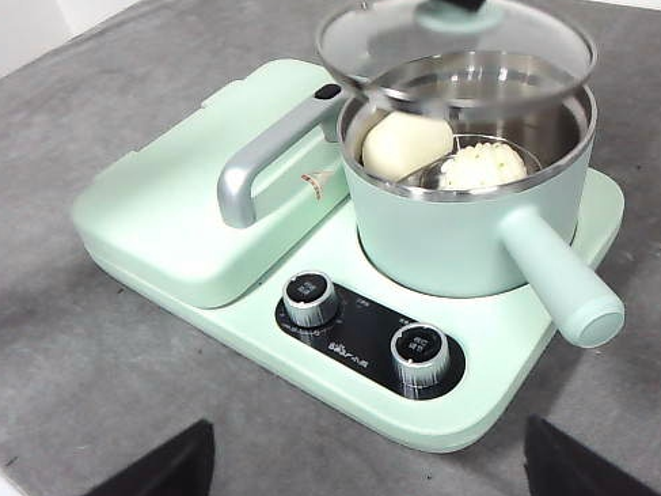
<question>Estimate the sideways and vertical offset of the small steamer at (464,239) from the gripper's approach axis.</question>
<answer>56 millimetres right and 28 millimetres down</answer>
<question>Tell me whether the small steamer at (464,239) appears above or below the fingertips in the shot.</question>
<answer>above</answer>
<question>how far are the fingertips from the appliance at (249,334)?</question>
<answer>282 millimetres</answer>
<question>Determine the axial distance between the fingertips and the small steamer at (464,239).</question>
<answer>236 millimetres</answer>
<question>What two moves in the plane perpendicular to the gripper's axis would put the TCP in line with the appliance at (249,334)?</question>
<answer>76 millimetres left and 97 millimetres down</answer>
